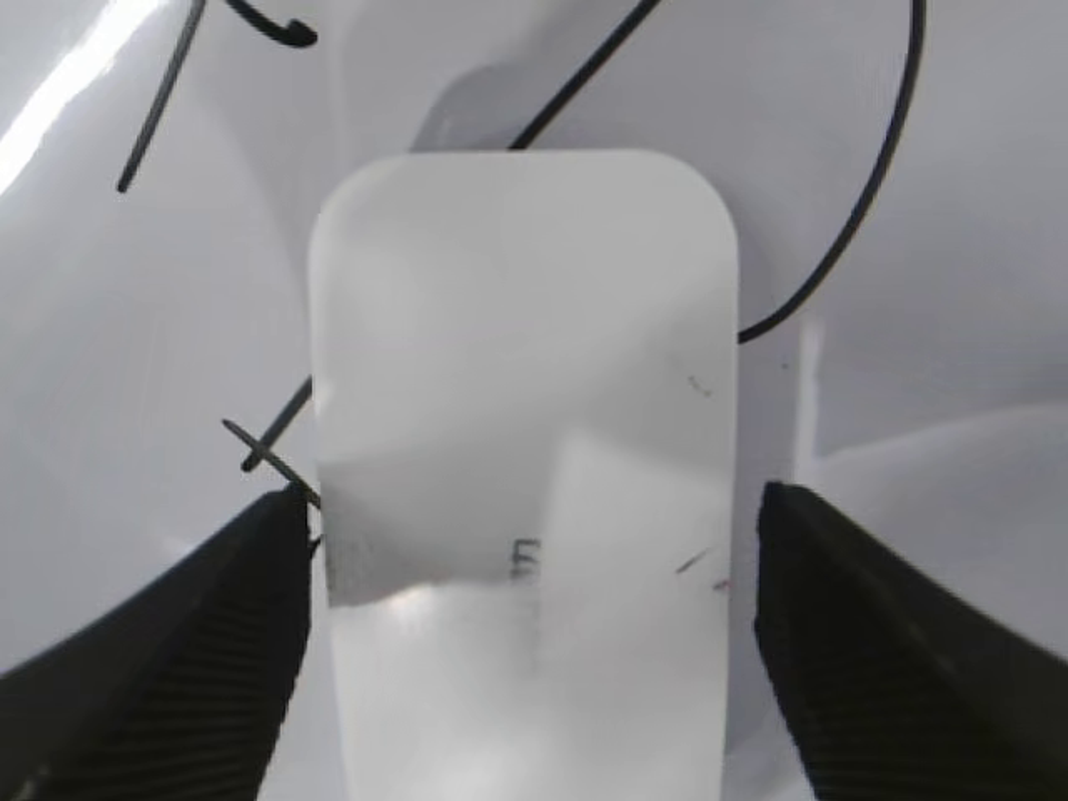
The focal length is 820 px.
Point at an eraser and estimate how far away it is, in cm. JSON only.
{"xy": [526, 334], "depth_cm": 11.3}
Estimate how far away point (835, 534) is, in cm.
10.1
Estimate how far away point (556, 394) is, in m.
0.114
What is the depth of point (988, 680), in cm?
7.3
